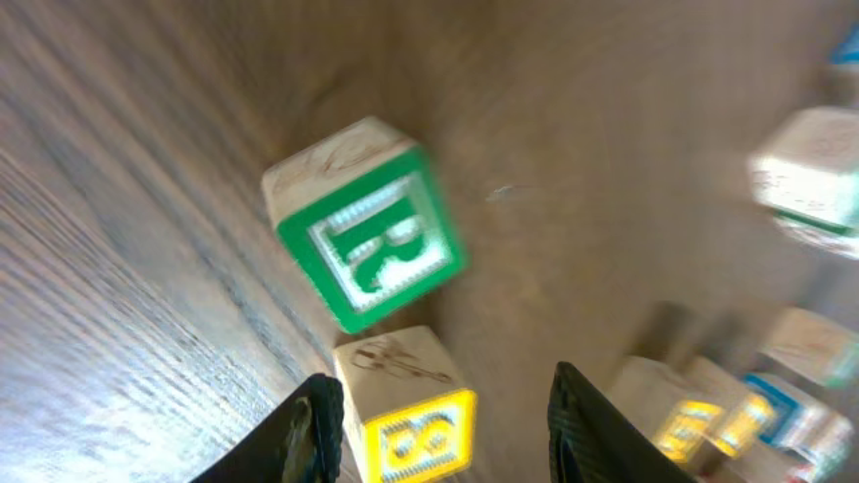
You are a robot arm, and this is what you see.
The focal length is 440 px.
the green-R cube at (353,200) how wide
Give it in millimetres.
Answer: Roughly 30 mm.
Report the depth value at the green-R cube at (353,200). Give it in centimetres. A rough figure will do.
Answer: Roughly 8 cm from the viewpoint.
